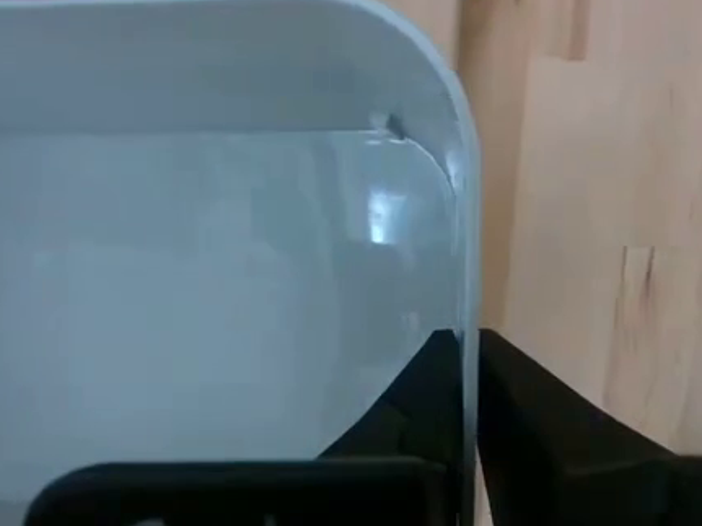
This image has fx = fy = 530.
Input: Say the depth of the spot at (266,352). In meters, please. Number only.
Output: 0.194
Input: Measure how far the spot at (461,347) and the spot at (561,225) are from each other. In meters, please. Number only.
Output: 0.127
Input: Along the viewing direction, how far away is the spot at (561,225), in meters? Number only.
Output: 0.200
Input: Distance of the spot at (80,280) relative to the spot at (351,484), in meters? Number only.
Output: 0.195
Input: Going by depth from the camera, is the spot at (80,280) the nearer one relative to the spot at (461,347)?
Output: No.
